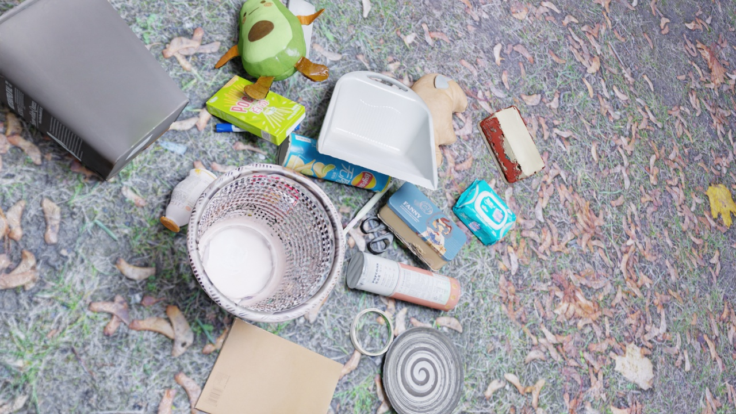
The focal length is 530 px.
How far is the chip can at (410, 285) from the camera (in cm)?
99.8
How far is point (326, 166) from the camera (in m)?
0.961
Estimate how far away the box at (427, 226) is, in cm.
103.4
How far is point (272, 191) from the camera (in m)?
0.890
